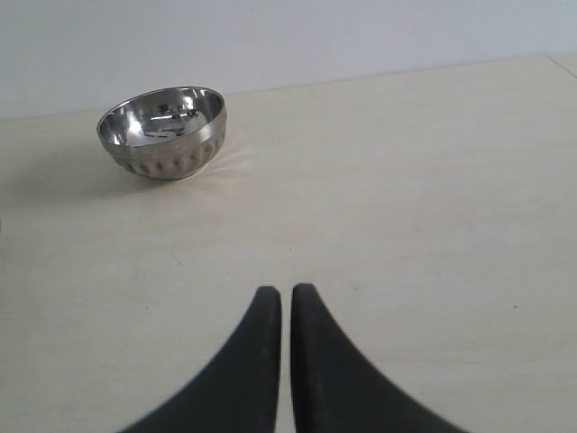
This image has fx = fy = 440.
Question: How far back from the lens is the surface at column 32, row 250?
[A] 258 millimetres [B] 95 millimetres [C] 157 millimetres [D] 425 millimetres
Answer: [D] 425 millimetres

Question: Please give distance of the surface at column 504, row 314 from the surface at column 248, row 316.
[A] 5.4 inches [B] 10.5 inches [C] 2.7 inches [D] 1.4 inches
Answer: [B] 10.5 inches

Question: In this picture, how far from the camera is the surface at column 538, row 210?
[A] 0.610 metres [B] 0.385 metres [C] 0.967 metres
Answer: [B] 0.385 metres

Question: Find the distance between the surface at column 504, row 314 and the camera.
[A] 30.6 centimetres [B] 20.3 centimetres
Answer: [A] 30.6 centimetres

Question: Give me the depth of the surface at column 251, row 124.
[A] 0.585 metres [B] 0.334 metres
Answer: [A] 0.585 metres

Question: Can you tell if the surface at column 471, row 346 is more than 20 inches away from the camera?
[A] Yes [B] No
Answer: [B] No

